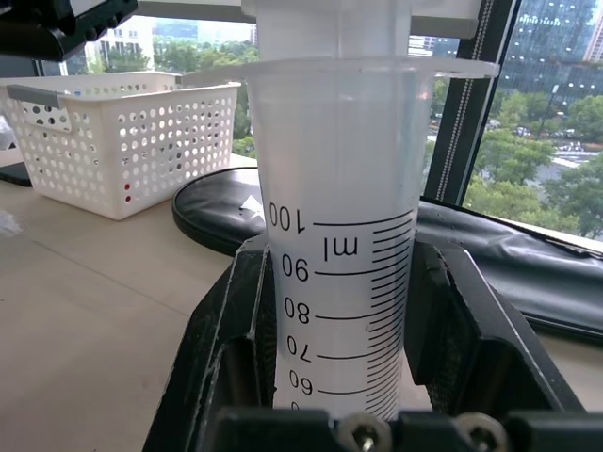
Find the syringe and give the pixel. <339, 274>
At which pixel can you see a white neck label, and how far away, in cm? I don't see a white neck label.
